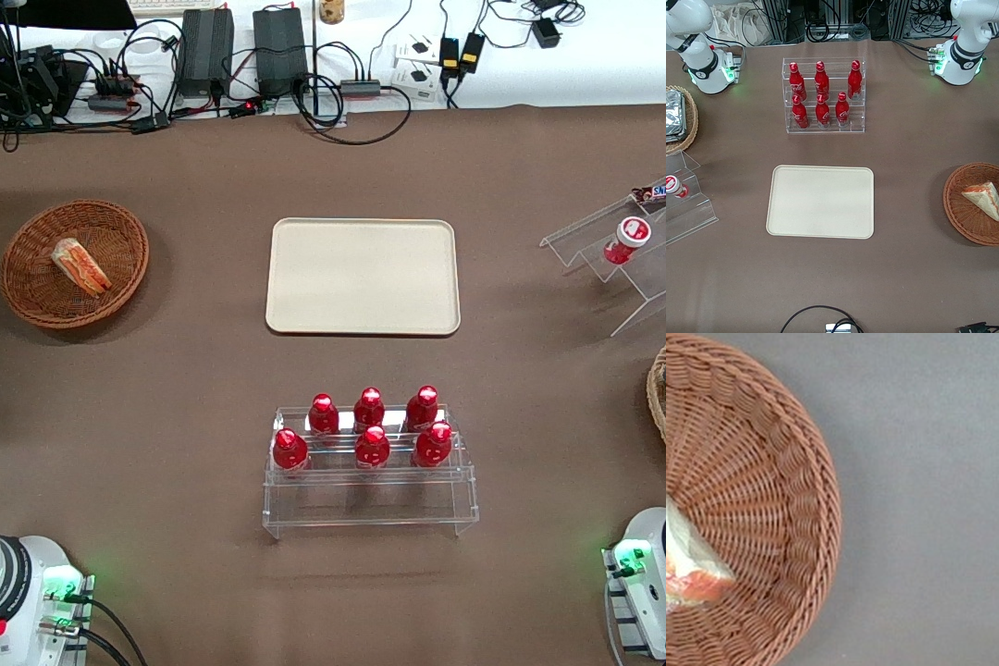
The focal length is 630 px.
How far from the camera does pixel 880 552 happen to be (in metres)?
0.558

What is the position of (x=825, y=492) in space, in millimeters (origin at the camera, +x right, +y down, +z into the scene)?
(-7, -4, 489)

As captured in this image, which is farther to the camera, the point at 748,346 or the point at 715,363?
the point at 748,346

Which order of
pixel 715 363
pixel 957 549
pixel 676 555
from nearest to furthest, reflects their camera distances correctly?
pixel 676 555
pixel 715 363
pixel 957 549

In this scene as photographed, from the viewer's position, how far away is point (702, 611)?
530 mm

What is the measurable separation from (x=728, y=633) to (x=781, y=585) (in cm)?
6.2

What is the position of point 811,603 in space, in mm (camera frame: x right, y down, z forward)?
(-17, 82, 496)

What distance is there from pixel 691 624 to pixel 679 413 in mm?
177

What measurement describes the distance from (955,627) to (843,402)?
220 millimetres

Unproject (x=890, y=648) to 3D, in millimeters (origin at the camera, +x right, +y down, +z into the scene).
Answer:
(51, 134, 568)

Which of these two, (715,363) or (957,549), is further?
(957,549)

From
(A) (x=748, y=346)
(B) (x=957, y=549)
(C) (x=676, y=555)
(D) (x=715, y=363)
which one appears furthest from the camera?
(B) (x=957, y=549)

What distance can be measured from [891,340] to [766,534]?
0.186 m

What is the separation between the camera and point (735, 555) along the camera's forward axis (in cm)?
52.9

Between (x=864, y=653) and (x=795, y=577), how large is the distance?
10.8 centimetres

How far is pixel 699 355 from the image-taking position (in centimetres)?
46.7

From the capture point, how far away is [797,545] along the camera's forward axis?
521 mm

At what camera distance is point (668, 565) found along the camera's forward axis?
417 millimetres

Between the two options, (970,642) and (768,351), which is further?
(970,642)

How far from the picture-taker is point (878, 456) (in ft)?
1.804

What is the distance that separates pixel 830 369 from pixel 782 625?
0.695 feet

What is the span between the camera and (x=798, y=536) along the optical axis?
520 millimetres

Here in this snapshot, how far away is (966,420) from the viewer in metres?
0.555
